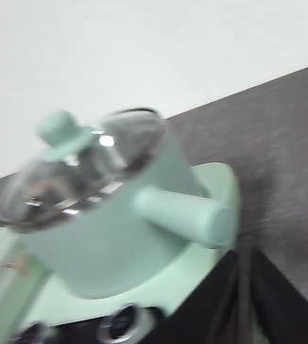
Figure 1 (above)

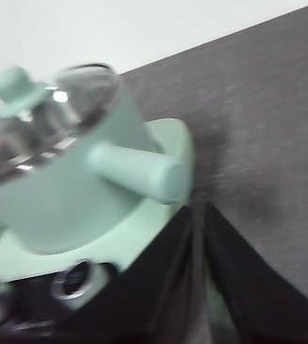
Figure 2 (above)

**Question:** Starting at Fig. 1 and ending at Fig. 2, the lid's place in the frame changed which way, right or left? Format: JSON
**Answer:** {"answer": "left"}

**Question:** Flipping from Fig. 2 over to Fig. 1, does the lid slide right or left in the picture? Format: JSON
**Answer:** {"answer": "right"}

